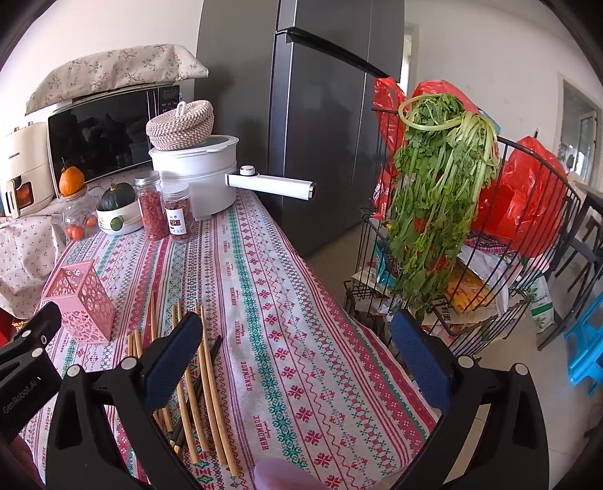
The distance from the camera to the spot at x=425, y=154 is 16.5 centimetres.
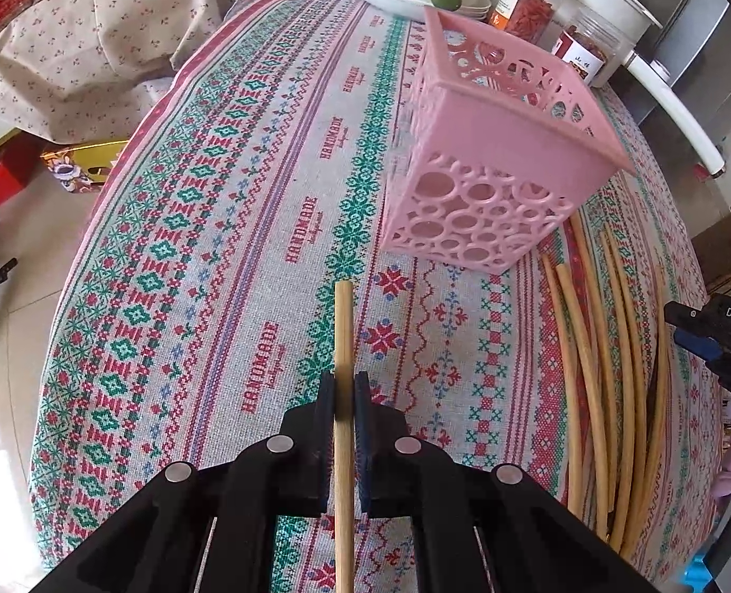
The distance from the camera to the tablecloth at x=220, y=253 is 14.8 centimetres.
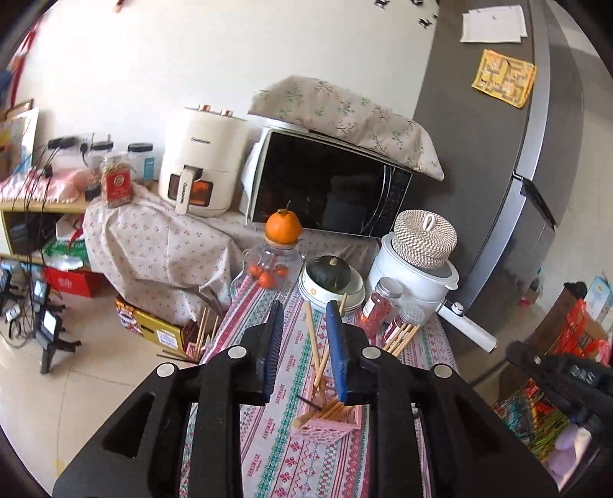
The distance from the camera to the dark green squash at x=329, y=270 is 55.6 centimetres.
